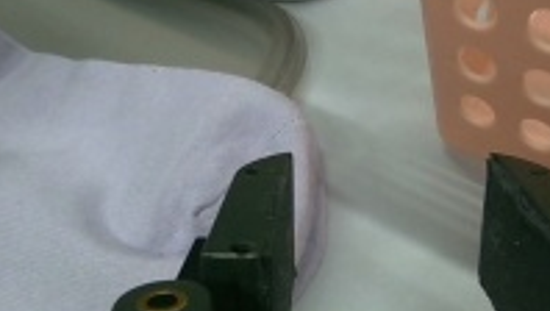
sensor-to-spot at pixel x=506, y=137 distance ... 13.4 cm
sensor-to-sock @ x=29, y=187 distance ... 16.6 cm
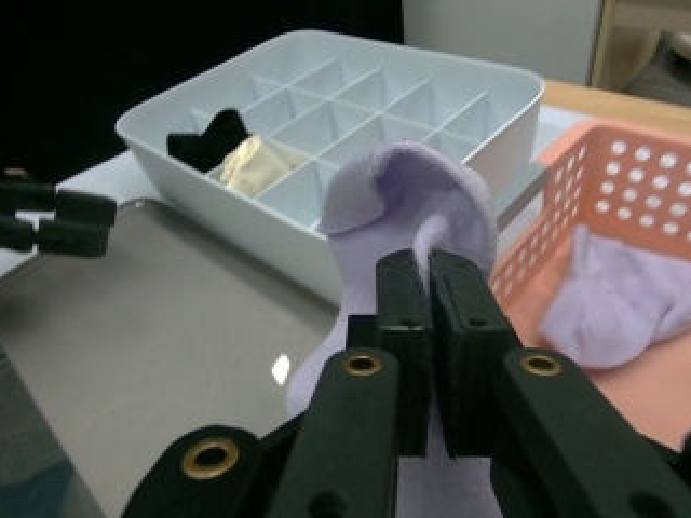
sensor-to-grey tray @ x=160, y=314 distance ... 35.5 cm
sensor-to-pink basket @ x=681, y=184 distance ... 27.1 cm
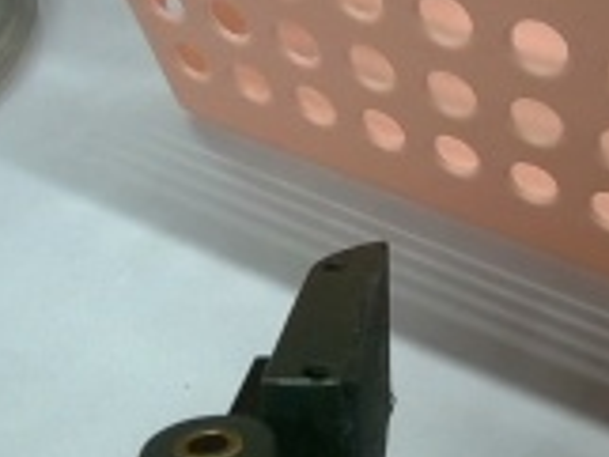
sensor-to-spot at pixel x=115, y=402 distance ... 15.4 cm
sensor-to-spot at pixel x=153, y=145 distance ... 19.2 cm
